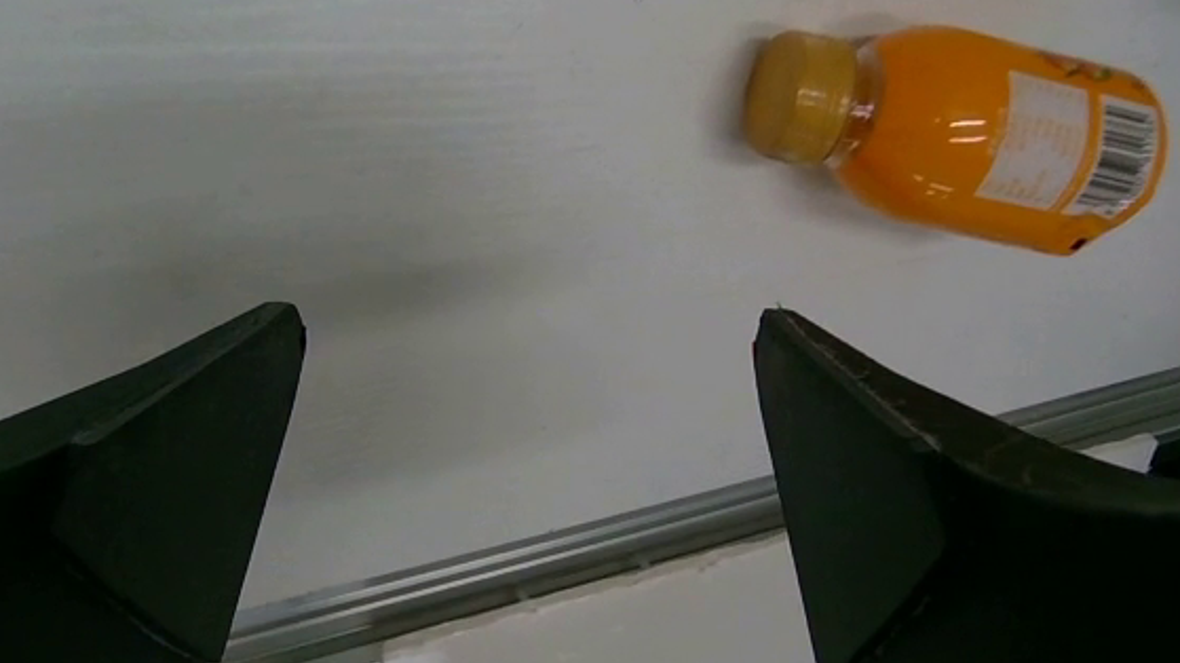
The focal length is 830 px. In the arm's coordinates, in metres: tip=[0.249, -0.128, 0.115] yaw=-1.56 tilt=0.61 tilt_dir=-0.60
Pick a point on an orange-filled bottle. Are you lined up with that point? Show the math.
Orange-filled bottle: at (950, 150)
Spot straight below the gripper: (402, 160)
Offset right in the image ≈ 0.145 m
Offset up in the image ≈ 0.003 m
Image right, in the arm's axes = (cos(yaw), sin(yaw)) = (cos(-1.56), sin(-1.56)) = (0.011, -1.000)
Image up, in the arm's axes = (-sin(yaw), cos(yaw)) = (1.000, 0.011)
Move = offset right * image right + offset up * image up = 0.145 * (0.011, -1.000) + 0.003 * (1.000, 0.011) = (0.005, -0.145) m
New position = tip + move = (0.249, -0.128) + (0.005, -0.145) = (0.254, -0.273) m
Distance to move = sqrt(0.005^2 + (-0.145)^2) = 0.145 m
Lined up (within 0.02 m)? 0.145 >= 0.02, so no
